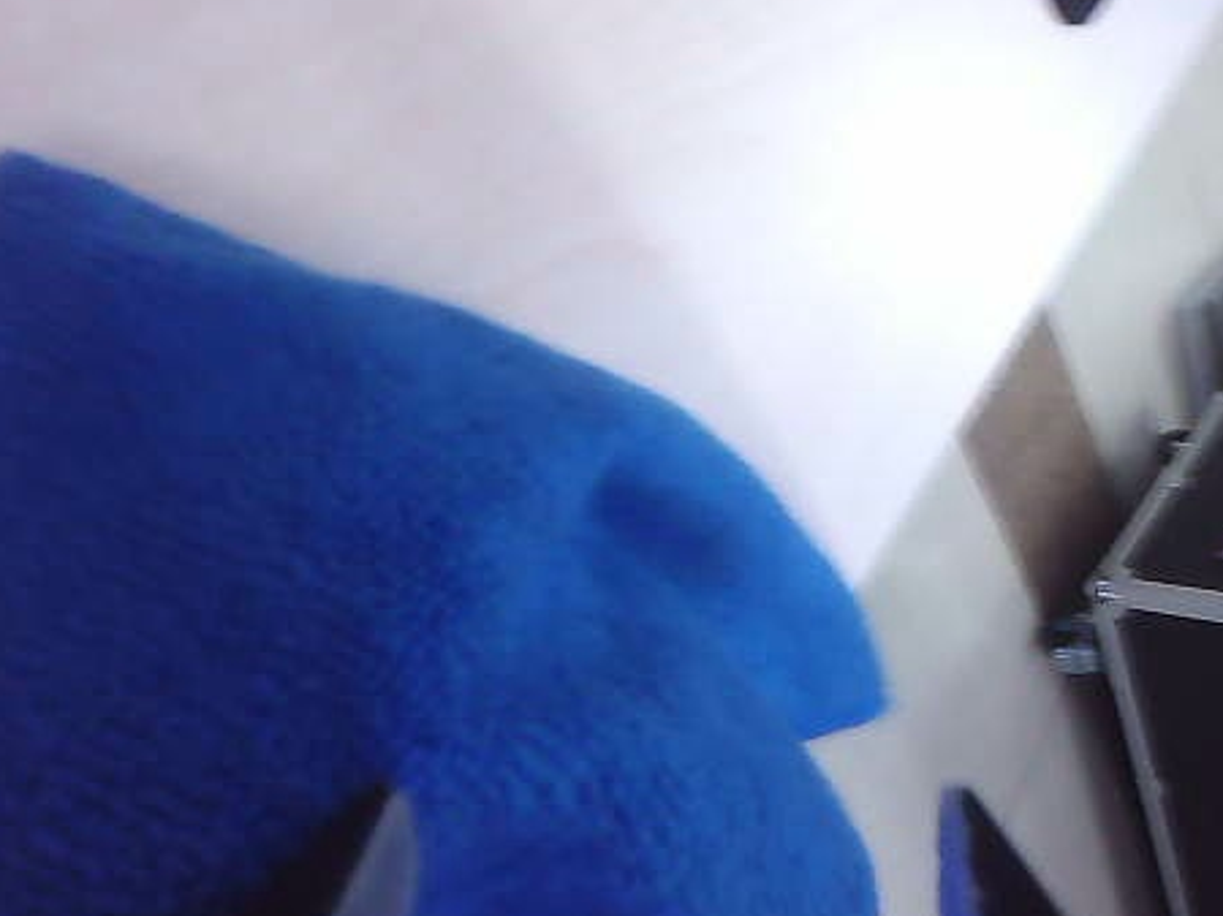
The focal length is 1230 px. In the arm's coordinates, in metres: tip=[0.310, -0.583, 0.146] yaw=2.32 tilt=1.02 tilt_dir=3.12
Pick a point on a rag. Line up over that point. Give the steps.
Rag: at (305, 574)
Going straight down, the gripper lands at: (409, 734)
Offset right in the image ~ -0.007 m
Offset up in the image ~ 0.015 m
Image right, in the arm's axes = (cos(yaw), sin(yaw)) = (cos(2.32), sin(2.32)) = (-0.681, 0.732)
Image up, in the arm's axes = (-sin(yaw), cos(yaw)) = (-0.732, -0.681)
Move = offset right * image right + offset up * image up = -0.007 * (-0.681, 0.732) + 0.015 * (-0.732, -0.681) = (-0.006, -0.015) m
New position = tip + move = (0.310, -0.583) + (-0.006, -0.015) = (0.304, -0.598) m
Distance to move = sqrt((-0.006)**2 + (-0.015)**2) = 0.016 m
Lined up before moving (within 0.02 m)? 0.016 < 0.02, so yes
